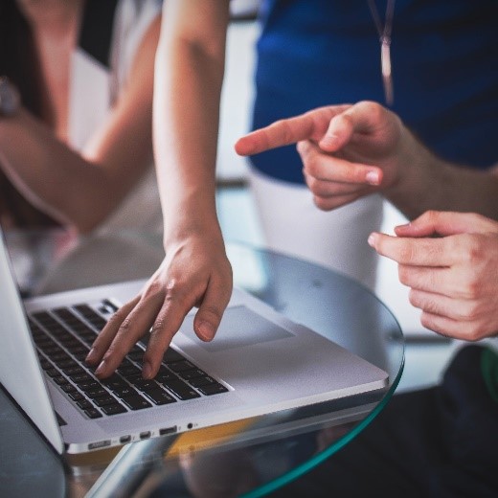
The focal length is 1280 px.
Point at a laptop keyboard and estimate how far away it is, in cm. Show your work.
Position in the image: (126, 382)
Edge pixels: (33, 336), (224, 392)
Apparent span = sqrt((224 - 33)^2 + (392 - 336)^2) = 199 px
Physical span ≈ 17.0 cm
Distance = focal length * physical span / apparent span = 1280 * 17.0 / 199 = 109.3 cm
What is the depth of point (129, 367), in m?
1.100
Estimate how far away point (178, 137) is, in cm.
134.6
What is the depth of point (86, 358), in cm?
111.4
